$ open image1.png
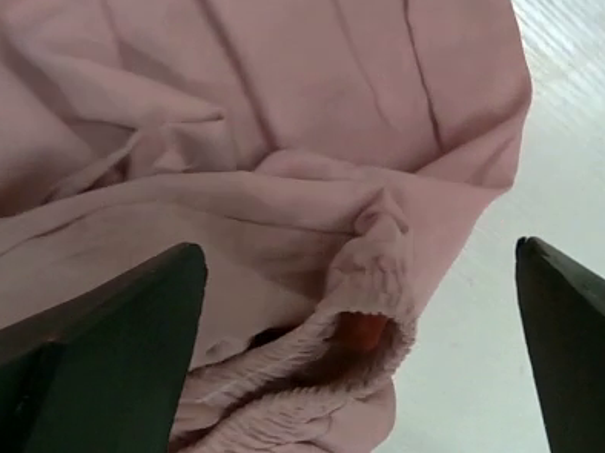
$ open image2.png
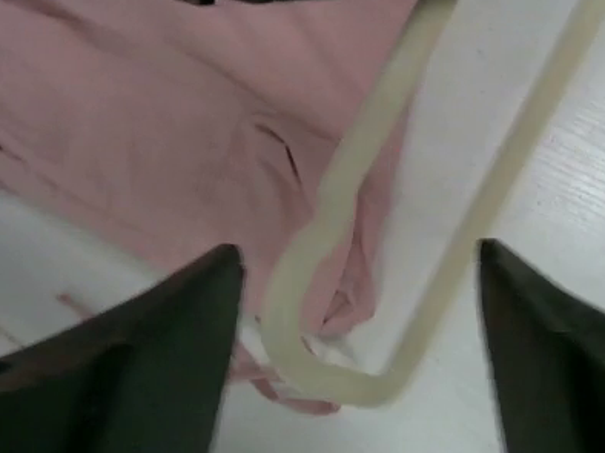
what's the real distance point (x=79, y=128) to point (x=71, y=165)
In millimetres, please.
25 mm
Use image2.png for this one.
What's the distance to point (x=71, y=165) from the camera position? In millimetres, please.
405 mm
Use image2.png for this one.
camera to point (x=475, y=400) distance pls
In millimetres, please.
362 mm
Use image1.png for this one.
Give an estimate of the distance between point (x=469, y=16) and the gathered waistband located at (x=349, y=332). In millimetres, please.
175 mm
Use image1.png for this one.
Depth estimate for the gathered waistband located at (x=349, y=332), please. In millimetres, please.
243 mm
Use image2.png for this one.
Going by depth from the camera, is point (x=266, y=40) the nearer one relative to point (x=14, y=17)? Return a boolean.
True
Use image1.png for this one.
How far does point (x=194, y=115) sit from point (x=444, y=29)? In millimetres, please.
135 mm
